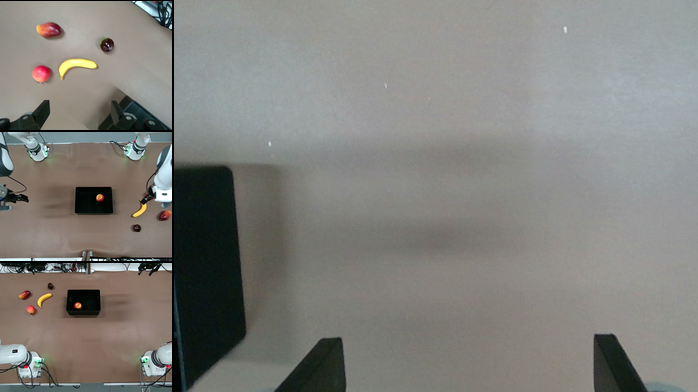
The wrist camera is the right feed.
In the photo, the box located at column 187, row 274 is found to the left of the gripper.
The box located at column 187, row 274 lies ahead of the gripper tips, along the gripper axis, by 257 millimeters.
